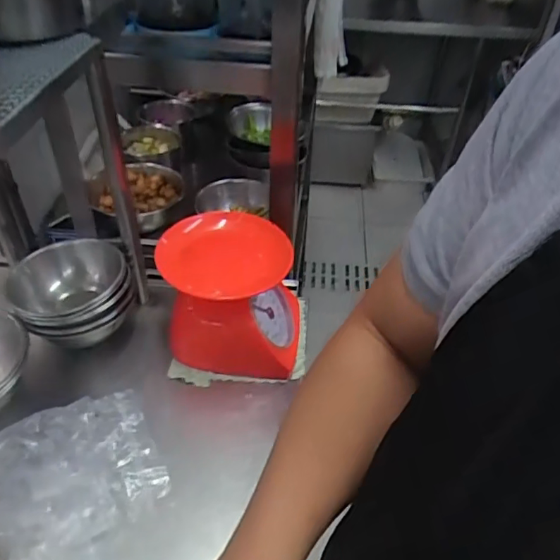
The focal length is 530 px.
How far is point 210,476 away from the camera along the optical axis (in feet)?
2.011

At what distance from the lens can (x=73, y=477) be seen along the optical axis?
576 mm

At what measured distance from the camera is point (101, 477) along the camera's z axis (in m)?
0.588

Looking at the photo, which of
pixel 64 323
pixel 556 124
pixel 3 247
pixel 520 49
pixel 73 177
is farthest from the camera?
pixel 520 49

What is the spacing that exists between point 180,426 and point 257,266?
226 millimetres

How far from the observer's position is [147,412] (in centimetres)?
68.2

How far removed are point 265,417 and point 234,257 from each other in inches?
8.19

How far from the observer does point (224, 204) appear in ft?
3.402

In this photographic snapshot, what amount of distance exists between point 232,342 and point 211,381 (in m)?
0.062

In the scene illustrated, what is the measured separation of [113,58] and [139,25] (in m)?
0.096

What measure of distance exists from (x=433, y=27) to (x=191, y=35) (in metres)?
1.723

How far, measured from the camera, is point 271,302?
0.750 m

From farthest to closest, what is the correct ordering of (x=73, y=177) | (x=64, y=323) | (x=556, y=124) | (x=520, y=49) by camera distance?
(x=520, y=49), (x=73, y=177), (x=64, y=323), (x=556, y=124)

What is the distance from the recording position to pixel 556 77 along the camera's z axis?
24.4 cm

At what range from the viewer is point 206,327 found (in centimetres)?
70.5

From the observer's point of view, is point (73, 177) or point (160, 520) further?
point (73, 177)

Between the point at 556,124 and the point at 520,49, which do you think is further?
the point at 520,49

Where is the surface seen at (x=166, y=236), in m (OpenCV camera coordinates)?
(-0.139, -0.053, 0.649)

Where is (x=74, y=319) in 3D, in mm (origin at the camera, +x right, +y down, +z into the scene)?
(-265, 51, 680)

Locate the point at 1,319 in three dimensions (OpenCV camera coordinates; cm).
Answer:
(-37.7, 5.3, 71.3)

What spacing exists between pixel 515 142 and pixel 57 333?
60.2cm

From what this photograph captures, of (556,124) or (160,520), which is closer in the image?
(556,124)

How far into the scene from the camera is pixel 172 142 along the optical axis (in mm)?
1235
